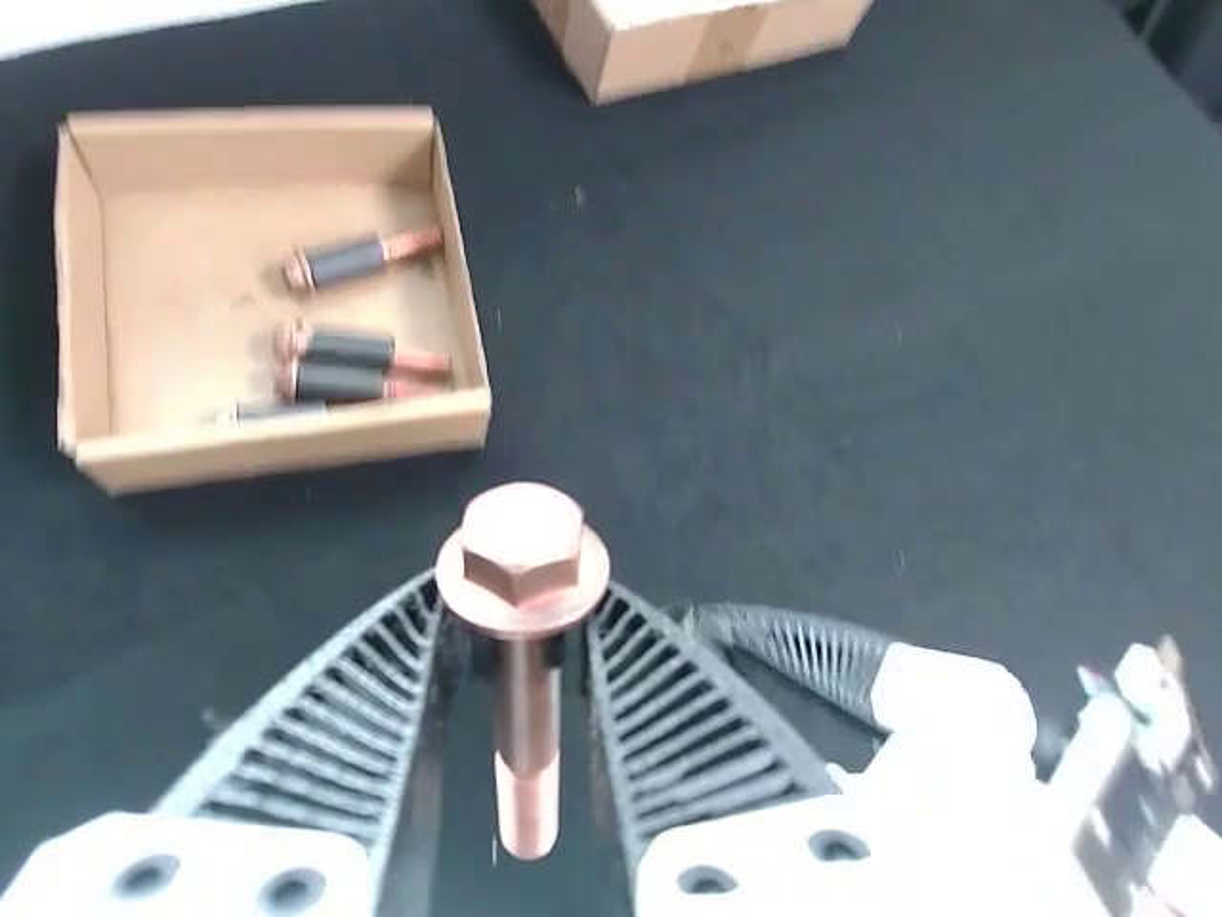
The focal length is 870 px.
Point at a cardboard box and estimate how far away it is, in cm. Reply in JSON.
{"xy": [180, 205], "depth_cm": 40.1}
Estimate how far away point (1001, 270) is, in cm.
50.9
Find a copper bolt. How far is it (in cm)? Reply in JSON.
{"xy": [524, 572], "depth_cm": 10.9}
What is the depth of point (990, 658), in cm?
40.3
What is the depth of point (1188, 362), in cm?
51.2
